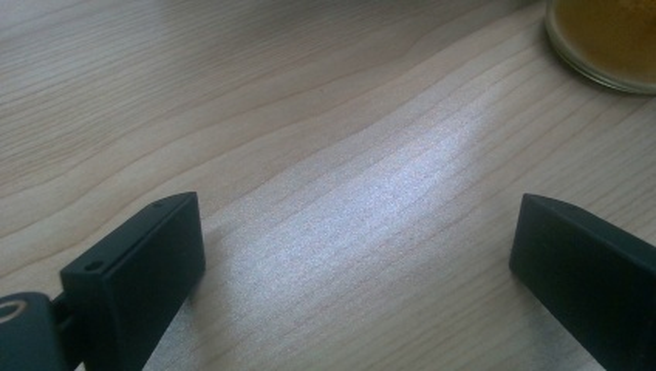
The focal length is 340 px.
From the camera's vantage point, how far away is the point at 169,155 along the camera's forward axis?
156mm

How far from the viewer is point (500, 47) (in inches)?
7.61

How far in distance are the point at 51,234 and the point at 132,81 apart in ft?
0.28

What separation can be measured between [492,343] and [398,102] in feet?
0.38

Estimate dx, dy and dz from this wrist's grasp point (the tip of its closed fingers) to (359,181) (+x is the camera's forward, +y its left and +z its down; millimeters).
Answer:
(37, -5, -9)

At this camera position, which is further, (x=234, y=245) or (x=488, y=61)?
(x=488, y=61)

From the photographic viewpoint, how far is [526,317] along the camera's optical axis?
4.84 inches

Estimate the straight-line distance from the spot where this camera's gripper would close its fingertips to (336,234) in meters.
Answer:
0.03

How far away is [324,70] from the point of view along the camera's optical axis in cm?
18.4

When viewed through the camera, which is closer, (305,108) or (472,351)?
(472,351)

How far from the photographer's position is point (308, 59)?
18.8 cm

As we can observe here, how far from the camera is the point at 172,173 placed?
152mm

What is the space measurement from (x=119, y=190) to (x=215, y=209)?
4.7 cm

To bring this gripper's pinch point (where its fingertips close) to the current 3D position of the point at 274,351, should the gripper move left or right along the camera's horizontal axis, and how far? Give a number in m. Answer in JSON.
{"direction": "left", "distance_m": 0.028}

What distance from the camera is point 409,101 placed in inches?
6.80

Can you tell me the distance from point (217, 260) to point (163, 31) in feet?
0.51

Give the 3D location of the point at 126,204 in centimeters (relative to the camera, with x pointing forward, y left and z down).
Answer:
(14.7, 8.8, 0.8)

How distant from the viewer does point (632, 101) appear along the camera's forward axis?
0.17 m

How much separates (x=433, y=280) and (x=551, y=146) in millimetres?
92

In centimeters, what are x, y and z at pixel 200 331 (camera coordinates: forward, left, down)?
(10.6, 4.0, 4.6)

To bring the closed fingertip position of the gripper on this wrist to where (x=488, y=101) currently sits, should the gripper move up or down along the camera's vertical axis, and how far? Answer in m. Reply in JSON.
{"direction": "up", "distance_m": 0.051}

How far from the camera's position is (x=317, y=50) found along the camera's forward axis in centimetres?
19.2

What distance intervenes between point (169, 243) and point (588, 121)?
0.646 ft

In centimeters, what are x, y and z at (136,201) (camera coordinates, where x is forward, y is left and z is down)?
(14.6, 8.4, 0.7)

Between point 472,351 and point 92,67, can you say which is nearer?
point 472,351
